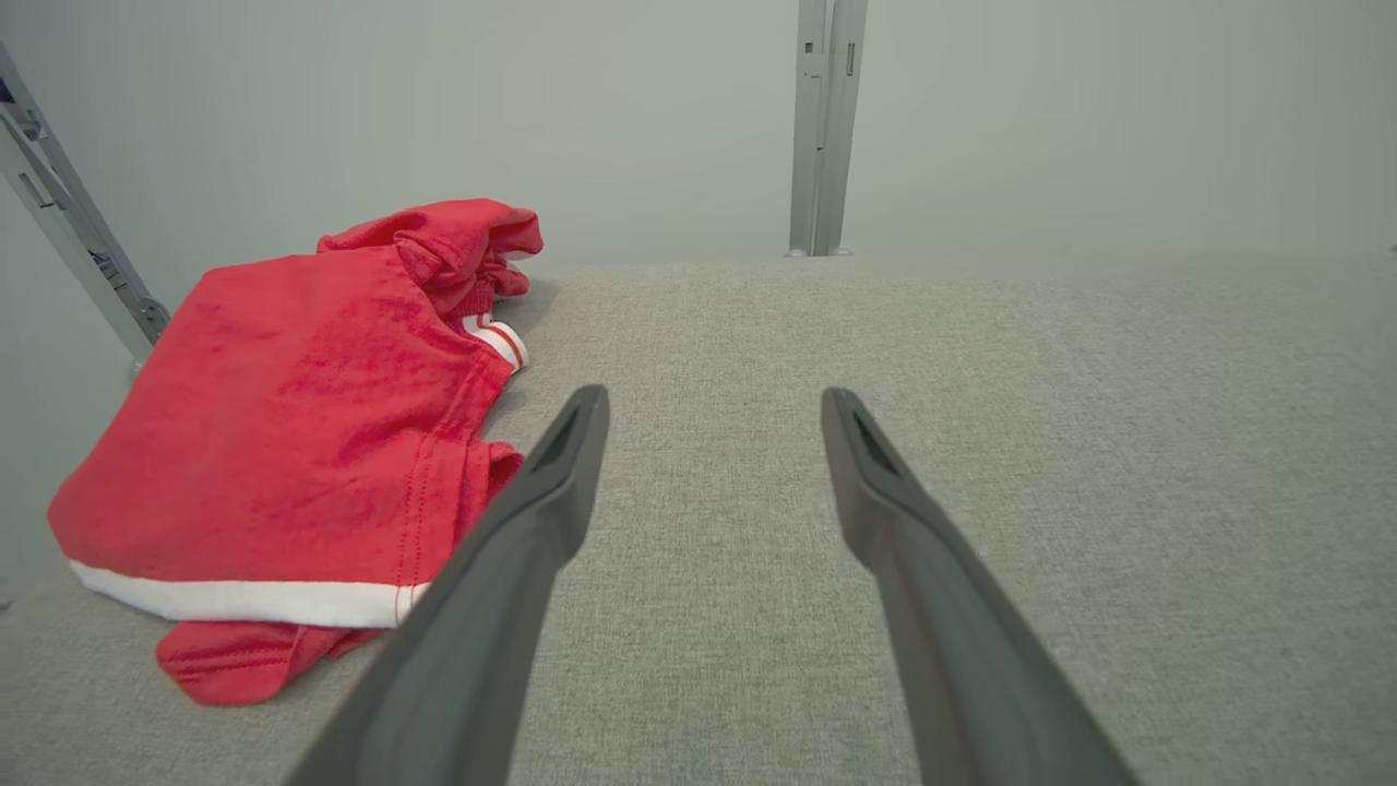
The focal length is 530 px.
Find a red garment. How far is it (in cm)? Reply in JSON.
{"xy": [269, 505], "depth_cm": 19.7}
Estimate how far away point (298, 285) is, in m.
0.263
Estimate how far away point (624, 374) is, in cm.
30.7
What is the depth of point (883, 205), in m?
0.744
